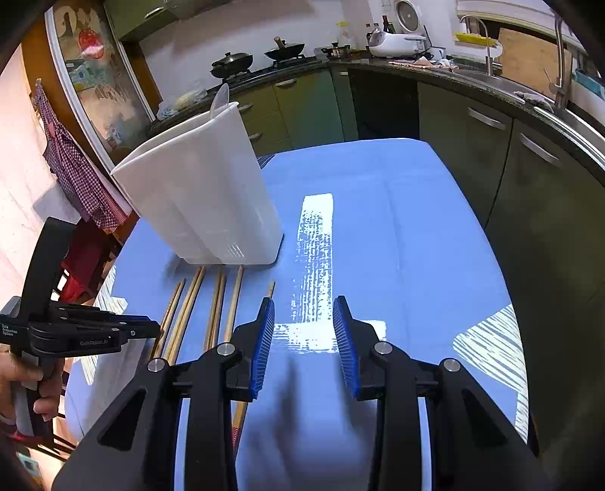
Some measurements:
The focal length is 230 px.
**Question:** From this vantage point, how far off is the spot at pixel (176,245)? Answer in cm. Leave out the unit.
**Answer:** 24.9

**Question:** closer one? the spot at pixel (327,88) / the spot at pixel (269,202)
**Answer:** spot at pixel (269,202)

**Question:** The spot at pixel (487,246) closer than 29 cm to the lens? (Y/N)
**Answer:** Y

**Question:** Give an estimate of the distance between the spot at pixel (176,245) and the spot at pixel (306,101). Answer in cm. Leave out the unit.
**Answer:** 149.4

**Question:** how far the spot at pixel (487,246) from the spot at pixel (182,286)
Answer in cm. Leave out the unit.
**Answer:** 35.5

**Question:** Compute the norm of the vector from the spot at pixel (158,383) to the spot at pixel (269,202). Answer in cm. Leave out the unit.
**Answer:** 19.5

